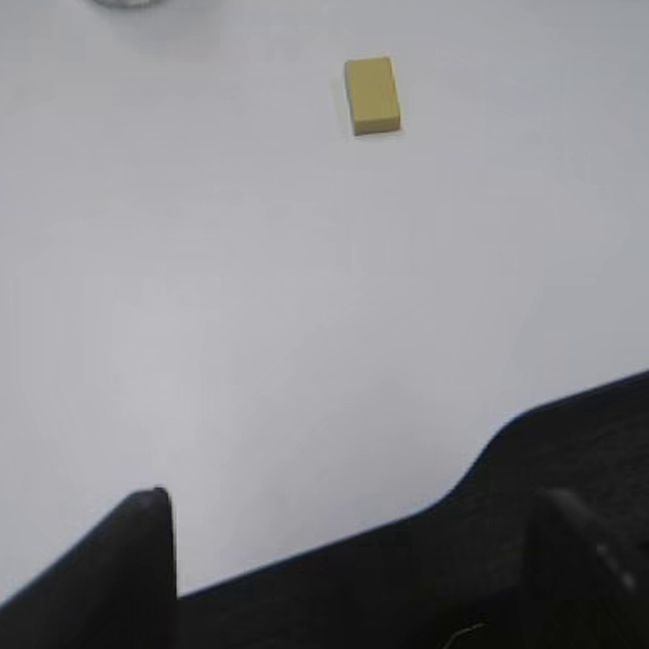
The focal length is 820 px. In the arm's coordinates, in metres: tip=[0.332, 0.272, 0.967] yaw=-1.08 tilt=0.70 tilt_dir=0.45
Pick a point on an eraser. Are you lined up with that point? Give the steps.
Eraser: pixel (374, 93)
Spot straight below the gripper: (307, 610)
Gap right in the image ≈ 0.021 m
Gap up in the image ≈ 0.212 m
Image right, in the arm's axes = (cos(yaw), sin(yaw)) = (cos(-1.08), sin(-1.08)) = (0.471, -0.882)
Image up, in the arm's axes = (-sin(yaw), cos(yaw)) = (0.882, 0.471)
Move = gap right × image right + gap up × image up = 0.021 × (0.471, -0.882) + 0.212 × (0.882, 0.471) = (0.197, 0.081) m
Target = tip + move = (0.332, 0.272) + (0.197, 0.081) = (0.529, 0.353) m
Distance to move = √(0.197² + 0.081²) = 0.213 m
Lined up (within 0.02 m)? 0.213 ≥ 0.02, so no
